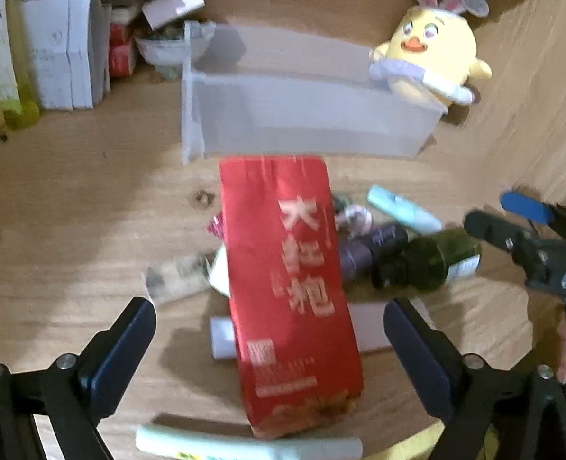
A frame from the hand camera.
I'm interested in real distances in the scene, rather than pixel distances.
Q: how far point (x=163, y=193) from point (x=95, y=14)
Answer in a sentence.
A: Going straight from point (x=163, y=193) to point (x=95, y=14) covers 8.0 inches.
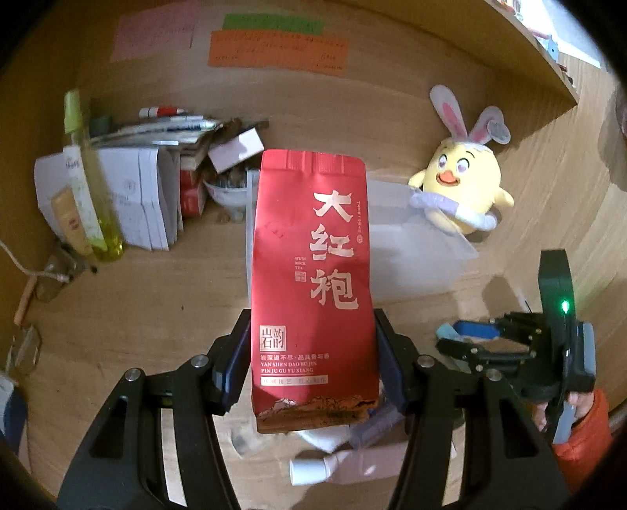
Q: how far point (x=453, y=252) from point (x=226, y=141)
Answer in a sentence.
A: Going straight from point (x=453, y=252) to point (x=226, y=141) covers 12.8 inches.
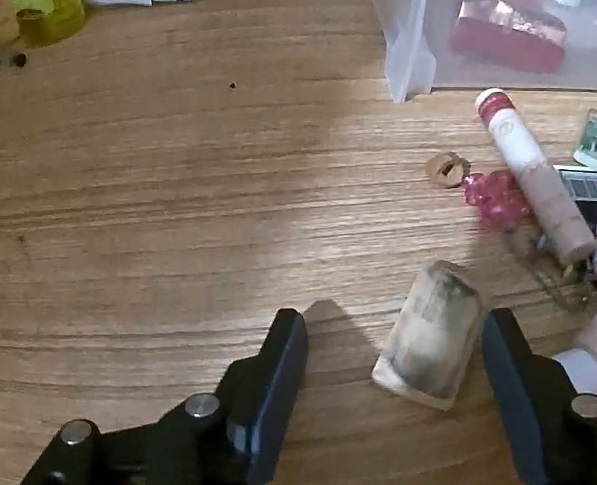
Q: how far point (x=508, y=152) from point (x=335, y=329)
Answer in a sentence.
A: Going straight from point (x=508, y=152) to point (x=335, y=329) covers 3.7 inches.
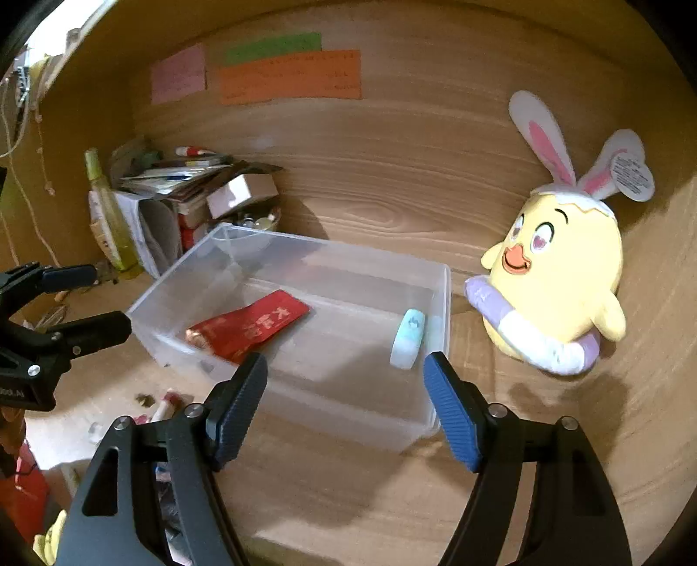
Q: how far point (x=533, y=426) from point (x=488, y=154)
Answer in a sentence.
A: Going straight from point (x=533, y=426) to point (x=488, y=154) covers 11.2 inches.
